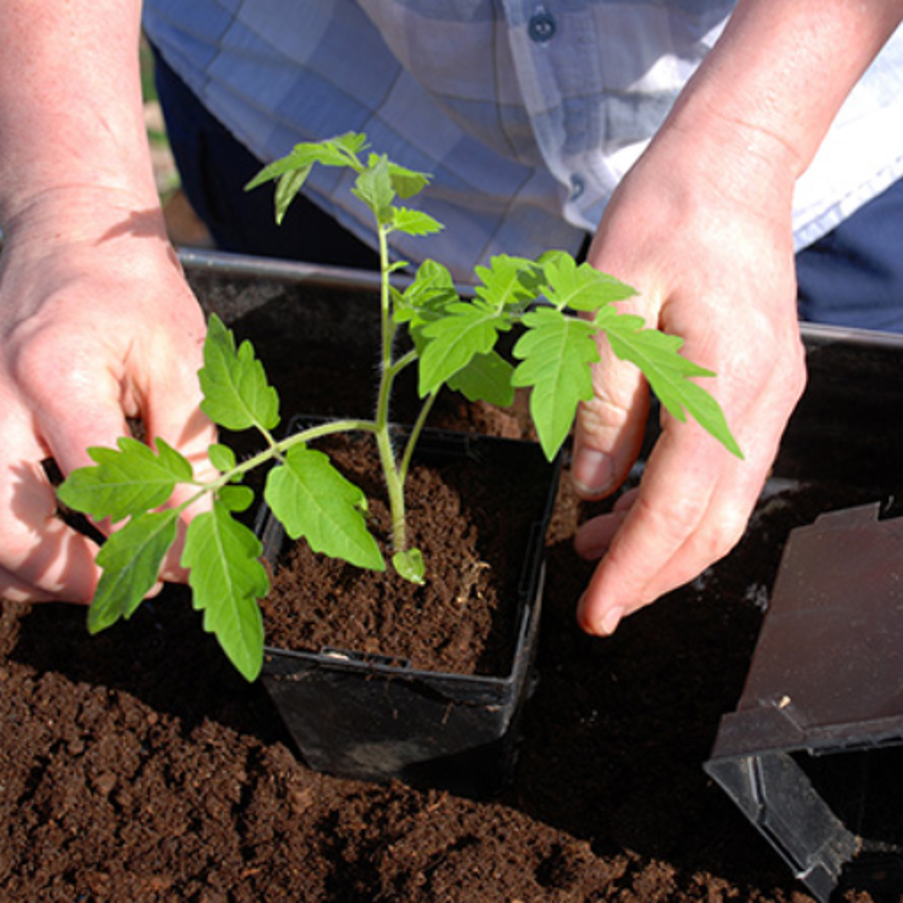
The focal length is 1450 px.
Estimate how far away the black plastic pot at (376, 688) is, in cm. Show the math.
Endpoints: (430, 428), (383, 780)
Actual span ≈ 13.6 cm
Span in pixels = sqrt((430 - 383)^2 + (780 - 428)^2) = 355 px
Depth = focal length * actual span / span in pixels = 1450 * 13.6 / 355 = 55.5 cm
